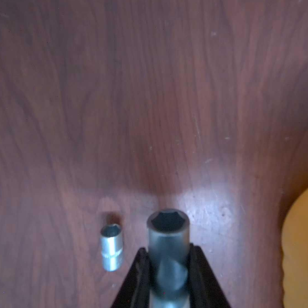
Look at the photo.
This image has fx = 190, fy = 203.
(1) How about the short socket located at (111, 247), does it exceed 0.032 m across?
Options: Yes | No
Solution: No
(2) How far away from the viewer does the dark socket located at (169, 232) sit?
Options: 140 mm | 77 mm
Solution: 77 mm
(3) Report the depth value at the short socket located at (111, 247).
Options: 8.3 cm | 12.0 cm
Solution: 12.0 cm
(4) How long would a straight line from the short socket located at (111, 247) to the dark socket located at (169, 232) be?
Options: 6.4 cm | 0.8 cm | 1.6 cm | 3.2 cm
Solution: 6.4 cm
